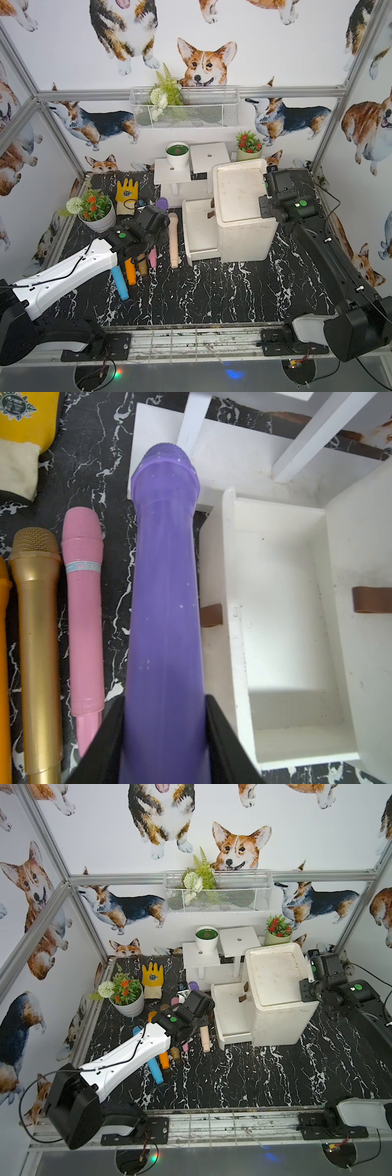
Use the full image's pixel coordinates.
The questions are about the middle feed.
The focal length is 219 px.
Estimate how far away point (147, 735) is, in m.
0.072
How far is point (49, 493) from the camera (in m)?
0.285
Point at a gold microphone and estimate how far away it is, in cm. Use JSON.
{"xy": [37, 630], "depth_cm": 21.0}
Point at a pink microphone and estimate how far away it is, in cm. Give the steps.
Location: (84, 612)
Endpoints: (68, 631), (101, 631)
Span in the image = 101 - 68 = 33 px
True span ≈ 3.2 cm
Distance from the camera = focal length × true span / span in the image = 219 × 3.2 / 33 = 21.2 cm
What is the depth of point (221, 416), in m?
0.379
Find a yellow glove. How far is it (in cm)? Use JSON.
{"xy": [9, 442], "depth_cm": 26.8}
